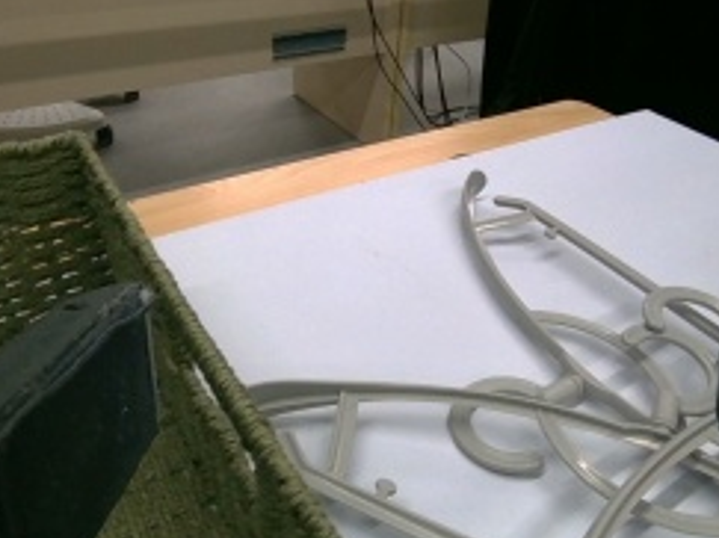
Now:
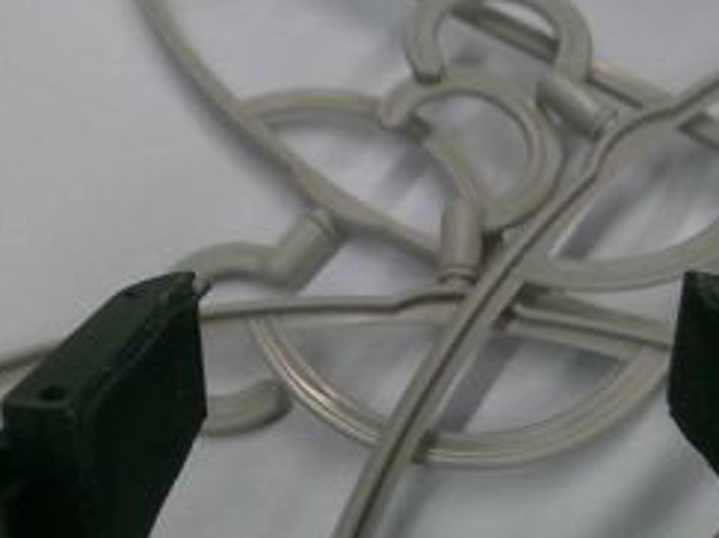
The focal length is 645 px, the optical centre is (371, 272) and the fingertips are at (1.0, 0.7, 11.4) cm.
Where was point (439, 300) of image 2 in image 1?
[653, 436]
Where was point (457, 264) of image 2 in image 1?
[664, 422]
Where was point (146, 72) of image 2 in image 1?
[469, 281]
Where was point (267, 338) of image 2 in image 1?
[549, 424]
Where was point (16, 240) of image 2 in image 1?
[386, 340]
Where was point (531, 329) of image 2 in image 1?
[709, 470]
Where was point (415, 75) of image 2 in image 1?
[646, 325]
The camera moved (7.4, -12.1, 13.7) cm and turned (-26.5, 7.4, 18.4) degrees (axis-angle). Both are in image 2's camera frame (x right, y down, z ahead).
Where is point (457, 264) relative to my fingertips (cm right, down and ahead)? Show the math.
Same point in image 1: (664, 422)
Lens distortion: small
Corrected for the turn = (664, 422) rotated by (26.5, -7.4, -18.4) degrees = (560, 36)
Parallax in y = 36 − 264 = -228 px
Pixels from centre = 36 − 272 = -236 px
Depth = (focal length × move down − pixels from centre × move ahead) ÷ parallax = (645 × (-12.1) − (-236) × 13.7) ÷ (-228) = (-7804.5 − (-3233.2)) ÷ (-228) = -4571.3 ÷ (-228) = 20.0 cm
Right of the camera = (x − centre x) × depth ÷ focal length = (457 − 371) × 20.0 ÷ 645 = 2.7 cm
Down from the camera = (y − centre y) × depth ÷ focal length = (264 − 272) × 20.0 ÷ 645 = -0.2 cm
Offset = (right, down, depth) − fingertips = (2.7, -0.2, 20.0) − (1.0, 0.7, 11.4) = (1.7, -0.9, 8.6) cm
Would closing now pinch that exact spot? no
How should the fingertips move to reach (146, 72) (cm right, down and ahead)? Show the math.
Same point in image 1: (469, 281)
Lens distortion: small
Corrected for the turn = (469, 281) rotated by (26.5, -7.4, -18.4) degrees = (337, -54)
Parallax in x = 337 − 146 = 191 px
Pixels from centre = 337 − 371 = -34 px
Depth = (focal length × move right − pixels from centre × move ahead) ÷ parallax = (645 × 7.4 − (-34) × 13.7) ÷ 191 = (4773 − (-465.8)) ÷ 191 = 5238.8 ÷ 191 = 27.4 cm
Right of the camera = (x − centre x) × depth ÷ focal length = (146 − 371) × 27.4 ÷ 645 = -9.6 cm
Down from the camera = (y − centre y) × depth ÷ focal length = (72 − 272) × 27.4 ÷ 645 = -8.5 cm
Offset = (right, down, depth) − fingertips = (-9.6, -8.5, 27.4) − (1.0, 0.7, 11.4) = (-10.6, -9.2, 16.0) cm
Would closing now pinch that exact spot? no
